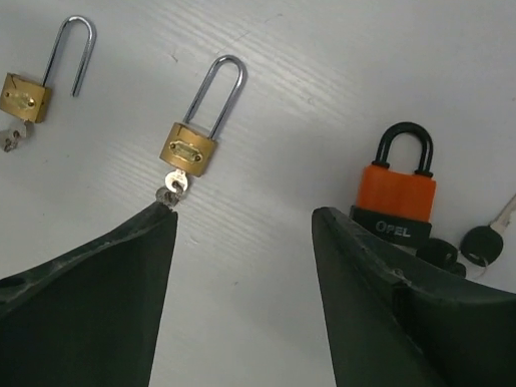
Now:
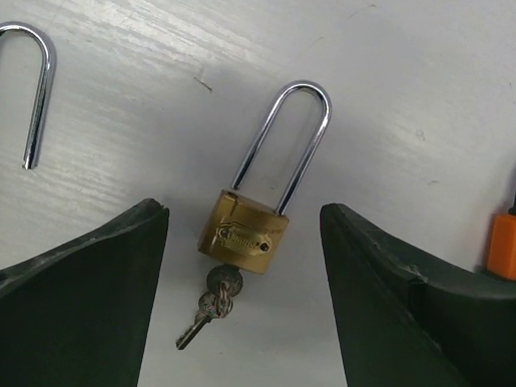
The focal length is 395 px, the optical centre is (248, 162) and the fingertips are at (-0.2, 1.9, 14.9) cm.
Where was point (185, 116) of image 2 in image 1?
[161, 75]
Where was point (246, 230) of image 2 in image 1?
[188, 146]
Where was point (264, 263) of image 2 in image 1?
[197, 168]
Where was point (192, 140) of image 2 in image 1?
[163, 89]
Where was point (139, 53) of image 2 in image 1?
[141, 37]
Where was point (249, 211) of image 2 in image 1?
[189, 133]
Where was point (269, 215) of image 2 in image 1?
[203, 139]
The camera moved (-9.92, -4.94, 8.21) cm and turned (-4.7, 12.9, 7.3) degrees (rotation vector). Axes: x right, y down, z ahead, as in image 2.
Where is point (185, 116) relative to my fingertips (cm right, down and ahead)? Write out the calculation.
In image 1: (161, 75)
Lens distortion: small
Corrected for the turn = (161, 75) rotated by (4.7, -12.9, -7.3) degrees = (44, 51)
Disparity in x = 44 - 185 = -141 px
Pixels from centre = 44 - 248 = -204 px
Depth = (focal length * move right - pixels from centre * move ahead) / disparity = (395 * (-9.92) - (-204) * 8.21) / (-141) = (-3918.4 - (-1674.84)) / (-141) = -2243.56 / (-141) = 15.9 cm
Right of the camera = (x - centre x) * depth / focal length = (185 - 248) * 15.9 / 395 = -2.5 cm
Down from the camera = (y - centre y) * depth / focal length = (116 - 162) * 15.9 / 395 = -1.9 cm
From the fingertips = (right, down, depth) - fingertips = (-2.5, -1.9, 15.9) - (-0.2, 1.9, 14.9) = (-2.3, -3.8, 1.0) cm
Would closing now pinch that exact spot? no
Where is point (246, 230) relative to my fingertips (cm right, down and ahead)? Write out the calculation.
In image 1: (188, 146)
Lens distortion: small
Corrected for the turn = (188, 146) rotated by (4.7, -12.9, -7.3) degrees = (88, 126)
Disparity in x = 88 - 246 = -158 px
Pixels from centre = 88 - 248 = -160 px
Depth = (focal length * move right - pixels from centre * move ahead) / disparity = (395 * (-9.92) - (-160) * 8.21) / (-158) = (-3918.4 - (-1313.6)) / (-158) = -2604.8 / (-158) = 16.5 cm
Right of the camera = (x - centre x) * depth / focal length = (246 - 248) * 16.5 / 395 = -0.1 cm
Down from the camera = (y - centre y) * depth / focal length = (230 - 162) * 16.5 / 395 = 2.8 cm
From the fingertips = (right, down, depth) - fingertips = (-0.1, 2.8, 16.5) - (-0.2, 1.9, 14.9) = (0.1, 0.9, 1.6) cm
Would closing now pinch that exact spot? no
